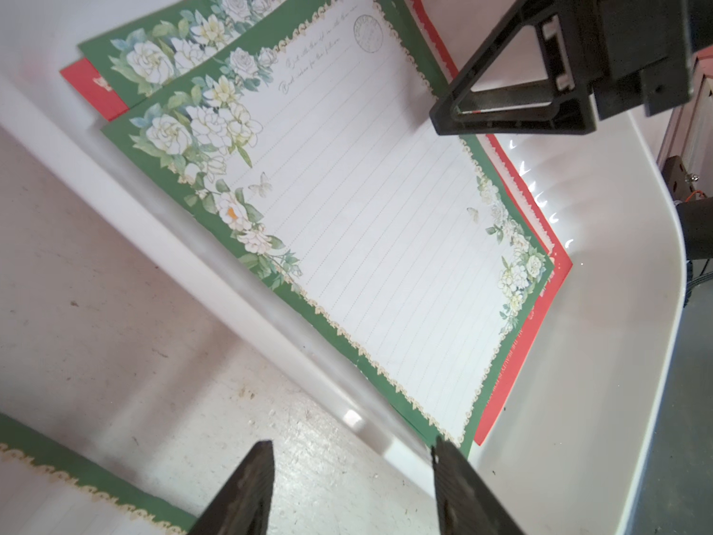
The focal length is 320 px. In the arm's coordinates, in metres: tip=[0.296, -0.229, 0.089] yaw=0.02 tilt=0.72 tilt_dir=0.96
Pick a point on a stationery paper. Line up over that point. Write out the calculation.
Stationery paper: at (364, 212)
Where the gripper would land: (282, 400)
Error right in the picture ≈ 0.046 m
Error up in the picture ≈ 0.097 m
Picture right, in the arm's axes = (cos(yaw), sin(yaw)) = (cos(0.02), sin(0.02)) = (1.000, 0.020)
Picture up, in the arm's axes = (-sin(yaw), cos(yaw)) = (-0.020, 1.000)
Move = error right · picture right + error up · picture up = 0.046 · (1.000, 0.020) + 0.097 · (-0.020, 1.000) = (0.044, 0.098) m
Goal = tip + move = (0.296, -0.229) + (0.044, 0.098) = (0.340, -0.131) m
Length of the move = √(0.044² + 0.098²) = 0.107 m
Lined up before moving (within 0.02 m)? 0.107 ≥ 0.02, so no
